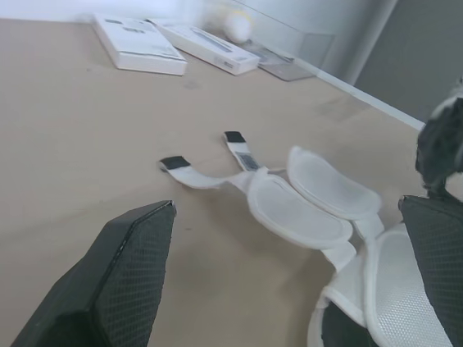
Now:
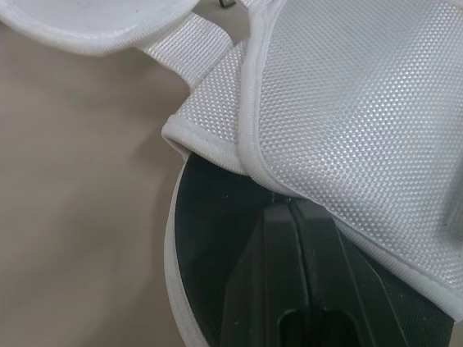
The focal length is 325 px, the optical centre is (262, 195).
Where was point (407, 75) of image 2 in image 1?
hidden
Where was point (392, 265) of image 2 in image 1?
out of view
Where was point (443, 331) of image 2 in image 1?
out of view
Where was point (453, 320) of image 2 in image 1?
out of view
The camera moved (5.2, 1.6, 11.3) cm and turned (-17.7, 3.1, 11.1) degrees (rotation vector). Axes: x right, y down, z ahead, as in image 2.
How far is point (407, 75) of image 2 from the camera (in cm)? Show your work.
Match in image 1: hidden, so can't triangulate
Depth ≈ 10.7 cm
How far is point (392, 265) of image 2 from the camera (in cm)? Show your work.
Match in image 1: out of view, so can't triangulate
Depth ≈ 8.7 cm
